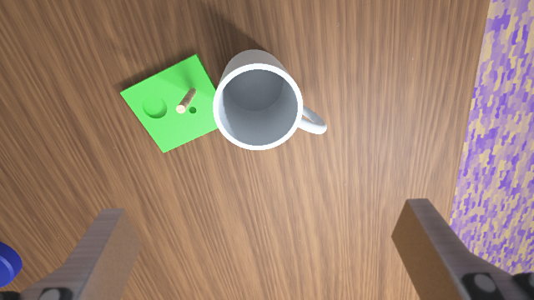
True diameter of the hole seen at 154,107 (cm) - 2.8 centimeters
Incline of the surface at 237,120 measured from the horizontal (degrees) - 90 deg
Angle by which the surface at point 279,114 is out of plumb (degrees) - 0 deg
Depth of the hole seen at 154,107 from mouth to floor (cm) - 0.6 centimeters
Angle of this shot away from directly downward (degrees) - 27 deg
